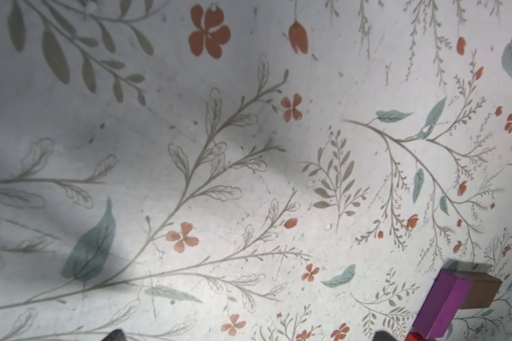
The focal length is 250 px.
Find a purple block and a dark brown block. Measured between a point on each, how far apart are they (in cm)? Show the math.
Purple block: at (450, 290), depth ≈ 20.6 cm
Dark brown block: at (486, 285), depth ≈ 22.8 cm
Difference across the image ≈ 5.1 cm
Depth difference = 22.8 - 20.6 = 2.2 cm
Straight-line distance = √(difference across the image² + depth difference²) = √(5.1² + 2.2²) = 5.6 cm
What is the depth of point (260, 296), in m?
0.14
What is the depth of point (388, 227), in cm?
16.9
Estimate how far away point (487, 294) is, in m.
0.24
